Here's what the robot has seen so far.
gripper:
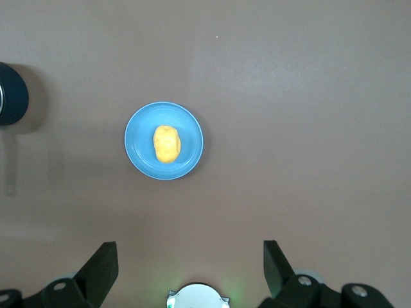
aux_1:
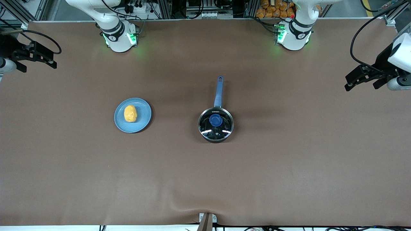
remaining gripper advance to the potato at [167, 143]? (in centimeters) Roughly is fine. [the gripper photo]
43cm
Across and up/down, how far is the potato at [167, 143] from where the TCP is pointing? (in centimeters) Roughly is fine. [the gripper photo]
left 8cm, up 4cm
